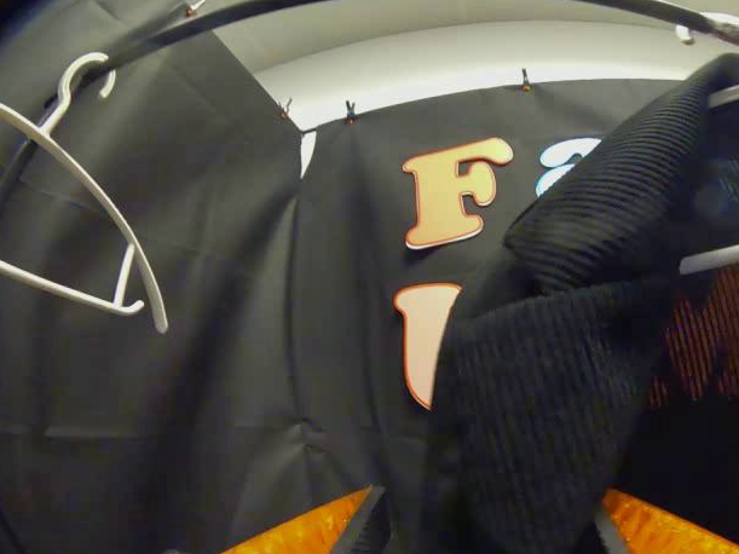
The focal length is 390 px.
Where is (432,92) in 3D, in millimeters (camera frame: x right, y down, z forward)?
(161, -689, 1128)

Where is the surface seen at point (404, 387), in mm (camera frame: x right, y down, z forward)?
(70, 276, 822)

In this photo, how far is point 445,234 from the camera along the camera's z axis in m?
0.869

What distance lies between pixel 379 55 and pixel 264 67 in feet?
2.648

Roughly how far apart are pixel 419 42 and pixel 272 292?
1.650 metres

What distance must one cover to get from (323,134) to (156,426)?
3.482 feet

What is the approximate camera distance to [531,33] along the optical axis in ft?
4.777

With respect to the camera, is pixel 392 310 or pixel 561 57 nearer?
pixel 392 310

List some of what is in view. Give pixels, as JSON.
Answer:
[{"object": "black ribbed knit jacket", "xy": [537, 417]}, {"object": "empty white hanger", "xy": [53, 224]}]

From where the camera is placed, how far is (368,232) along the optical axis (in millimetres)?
1001

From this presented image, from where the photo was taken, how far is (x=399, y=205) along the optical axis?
964mm

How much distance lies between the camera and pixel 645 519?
74 millimetres

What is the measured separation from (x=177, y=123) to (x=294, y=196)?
1.579 feet

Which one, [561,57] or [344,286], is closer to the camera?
[344,286]

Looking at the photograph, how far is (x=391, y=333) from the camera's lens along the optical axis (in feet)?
2.898

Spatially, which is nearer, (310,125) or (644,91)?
(644,91)

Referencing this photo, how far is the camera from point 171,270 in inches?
28.49

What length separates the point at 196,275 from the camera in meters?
0.784
